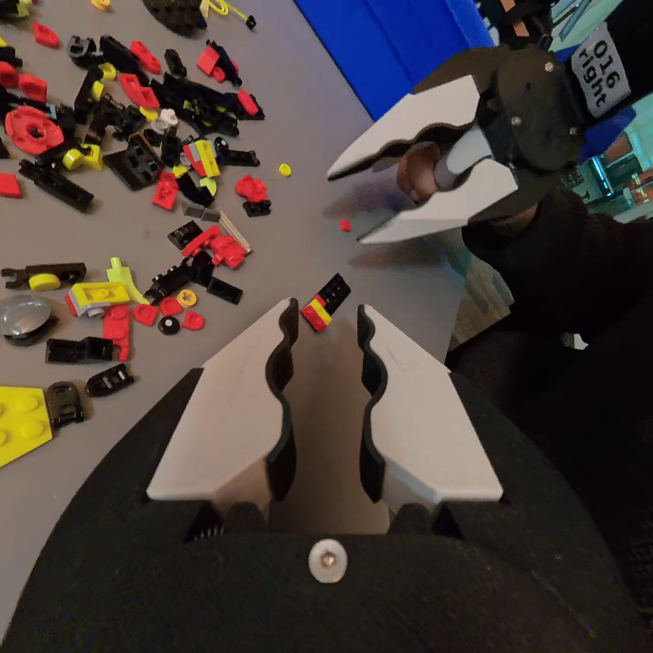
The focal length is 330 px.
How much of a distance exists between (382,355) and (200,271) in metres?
0.10

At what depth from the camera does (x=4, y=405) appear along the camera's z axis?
0.10m

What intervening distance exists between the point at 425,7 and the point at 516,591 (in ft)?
1.24

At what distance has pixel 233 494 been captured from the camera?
0.06 metres

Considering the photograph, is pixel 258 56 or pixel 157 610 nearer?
pixel 157 610

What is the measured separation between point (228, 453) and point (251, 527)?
1.7 centimetres

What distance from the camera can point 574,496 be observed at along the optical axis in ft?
0.20

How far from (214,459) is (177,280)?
97 millimetres

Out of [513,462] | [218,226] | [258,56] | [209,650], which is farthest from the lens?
[258,56]

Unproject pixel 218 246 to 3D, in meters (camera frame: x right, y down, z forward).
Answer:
(-0.053, -0.038, 0.163)

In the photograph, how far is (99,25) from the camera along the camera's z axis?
16.9cm

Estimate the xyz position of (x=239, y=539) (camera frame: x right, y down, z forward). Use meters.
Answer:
(-0.014, 0.034, 0.052)

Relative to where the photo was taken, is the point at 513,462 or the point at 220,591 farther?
the point at 513,462

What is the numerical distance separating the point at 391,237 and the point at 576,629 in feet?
0.57

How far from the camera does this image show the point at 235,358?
9.9 cm

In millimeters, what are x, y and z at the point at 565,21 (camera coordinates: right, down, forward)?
(1560, -1985, 2181)

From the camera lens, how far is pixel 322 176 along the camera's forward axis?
0.26 metres

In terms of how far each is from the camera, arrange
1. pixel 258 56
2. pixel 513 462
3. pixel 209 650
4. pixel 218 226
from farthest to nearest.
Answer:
pixel 258 56 → pixel 218 226 → pixel 513 462 → pixel 209 650

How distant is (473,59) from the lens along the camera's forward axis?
193 mm

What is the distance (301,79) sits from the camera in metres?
0.28

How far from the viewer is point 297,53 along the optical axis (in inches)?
11.42

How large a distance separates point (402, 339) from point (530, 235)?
0.873 feet
